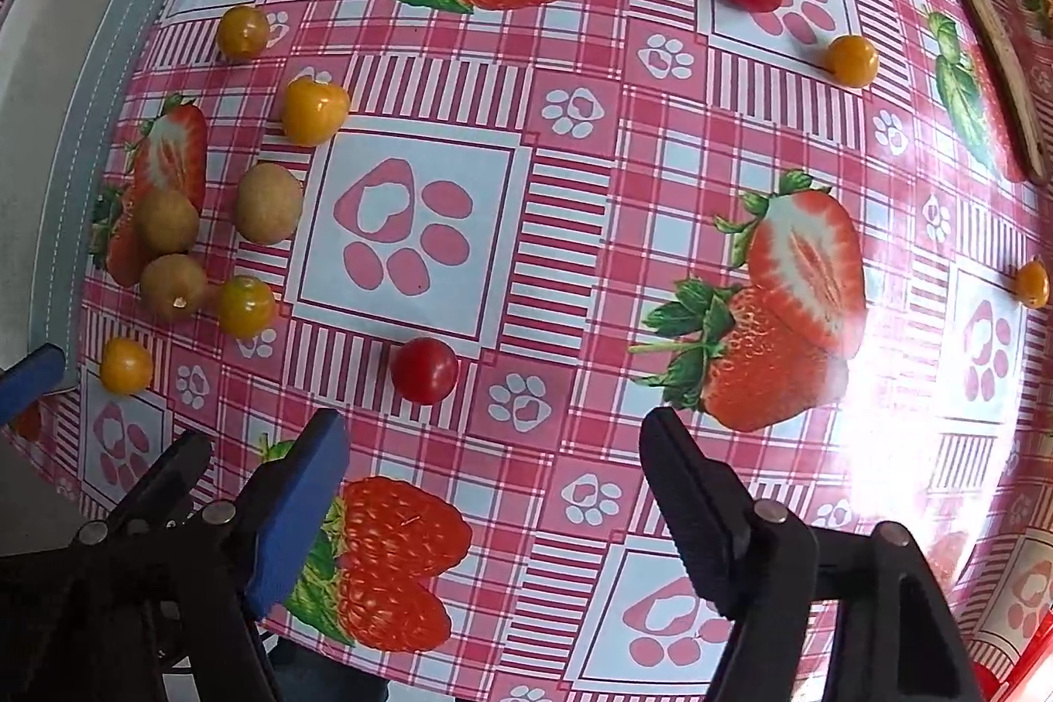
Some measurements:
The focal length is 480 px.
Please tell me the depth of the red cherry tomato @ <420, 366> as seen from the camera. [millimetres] I'd estimate 134 mm.
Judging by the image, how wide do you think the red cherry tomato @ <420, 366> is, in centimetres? 2.0 cm or so.
